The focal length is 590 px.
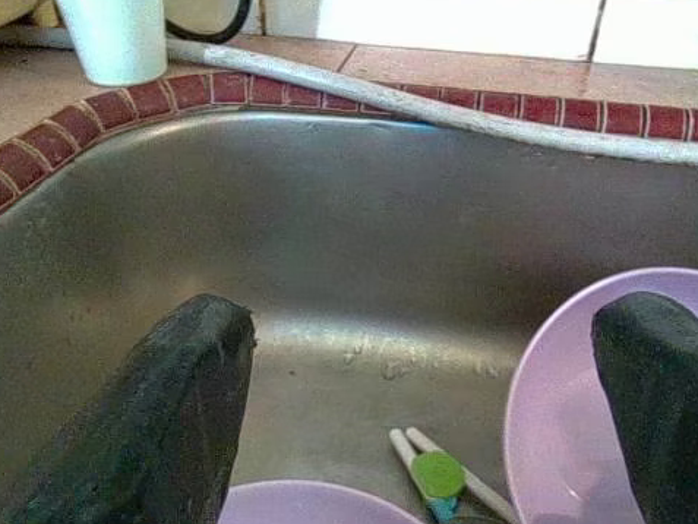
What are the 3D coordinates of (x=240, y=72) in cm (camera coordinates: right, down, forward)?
(-5.3, -9.4, 29.6)

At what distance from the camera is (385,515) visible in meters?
0.210

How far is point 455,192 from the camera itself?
29.8 centimetres

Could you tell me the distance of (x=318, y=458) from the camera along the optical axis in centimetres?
30.5

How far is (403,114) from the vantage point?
0.276 m

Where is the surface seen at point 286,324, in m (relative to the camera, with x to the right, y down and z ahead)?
(-0.038, 0.038, 0.358)

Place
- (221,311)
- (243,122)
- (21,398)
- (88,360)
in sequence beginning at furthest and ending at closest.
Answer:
(243,122)
(88,360)
(21,398)
(221,311)

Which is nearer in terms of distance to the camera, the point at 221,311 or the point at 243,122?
the point at 221,311

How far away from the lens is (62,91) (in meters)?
0.272

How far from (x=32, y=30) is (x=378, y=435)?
0.924ft

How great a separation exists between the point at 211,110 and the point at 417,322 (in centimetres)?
16.6

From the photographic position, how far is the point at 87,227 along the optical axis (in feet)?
0.849

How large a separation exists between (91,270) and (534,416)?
0.202 meters

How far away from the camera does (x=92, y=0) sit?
10.01 inches

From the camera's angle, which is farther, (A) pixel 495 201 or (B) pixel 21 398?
(A) pixel 495 201

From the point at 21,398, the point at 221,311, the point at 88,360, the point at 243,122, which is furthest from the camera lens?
the point at 243,122

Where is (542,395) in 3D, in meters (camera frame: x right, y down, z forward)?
(0.085, 0.059, 0.252)

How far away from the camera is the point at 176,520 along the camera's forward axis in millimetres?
67

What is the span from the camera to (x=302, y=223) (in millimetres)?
320

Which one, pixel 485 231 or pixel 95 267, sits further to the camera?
pixel 485 231

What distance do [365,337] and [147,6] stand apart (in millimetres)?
209

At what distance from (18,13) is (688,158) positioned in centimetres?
32.3

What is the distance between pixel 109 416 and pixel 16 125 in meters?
0.220
